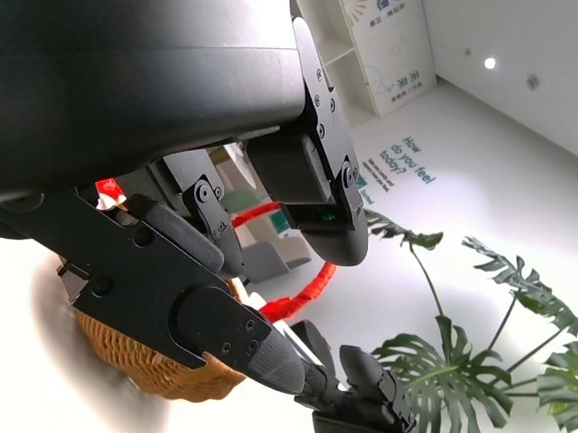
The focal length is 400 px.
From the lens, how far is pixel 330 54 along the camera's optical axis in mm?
3844

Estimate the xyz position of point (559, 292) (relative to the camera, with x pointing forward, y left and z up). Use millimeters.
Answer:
(2469, -1734, -491)

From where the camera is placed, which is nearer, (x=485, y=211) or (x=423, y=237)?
(x=423, y=237)

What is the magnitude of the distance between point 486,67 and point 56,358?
385.1 centimetres

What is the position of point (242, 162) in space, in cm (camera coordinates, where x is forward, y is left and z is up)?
(308.7, 35.3, 41.6)

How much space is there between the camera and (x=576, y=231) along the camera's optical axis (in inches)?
104.34

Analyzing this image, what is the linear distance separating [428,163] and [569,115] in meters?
1.13

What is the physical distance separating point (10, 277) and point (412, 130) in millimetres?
4041

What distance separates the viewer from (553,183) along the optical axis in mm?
2943

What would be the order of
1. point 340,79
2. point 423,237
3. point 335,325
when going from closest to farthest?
point 423,237, point 335,325, point 340,79

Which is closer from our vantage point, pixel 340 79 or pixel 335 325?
pixel 335 325

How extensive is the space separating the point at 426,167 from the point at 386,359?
7.629 ft

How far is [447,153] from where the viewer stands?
357.3 cm

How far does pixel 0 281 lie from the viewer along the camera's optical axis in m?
0.28

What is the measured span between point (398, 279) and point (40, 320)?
2.94 meters

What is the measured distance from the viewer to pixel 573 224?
8.822ft

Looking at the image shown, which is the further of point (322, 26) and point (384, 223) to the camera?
point (322, 26)

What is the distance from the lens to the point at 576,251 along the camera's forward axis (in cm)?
257.2

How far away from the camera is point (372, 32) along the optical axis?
146.81 inches

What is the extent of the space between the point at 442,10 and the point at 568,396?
3.19 m

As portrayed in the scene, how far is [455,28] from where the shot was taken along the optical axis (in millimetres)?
3443

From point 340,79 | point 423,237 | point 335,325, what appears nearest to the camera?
point 423,237

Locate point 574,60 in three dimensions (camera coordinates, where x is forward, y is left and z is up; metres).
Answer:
(2.510, -1.850, 1.011)
